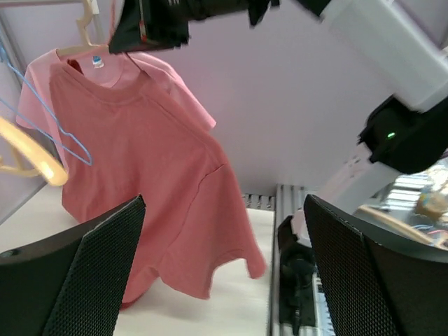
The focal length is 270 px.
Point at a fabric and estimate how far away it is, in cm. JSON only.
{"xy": [207, 237], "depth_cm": 41.1}
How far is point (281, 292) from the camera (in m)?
0.548
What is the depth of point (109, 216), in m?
0.112
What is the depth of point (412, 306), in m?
0.066
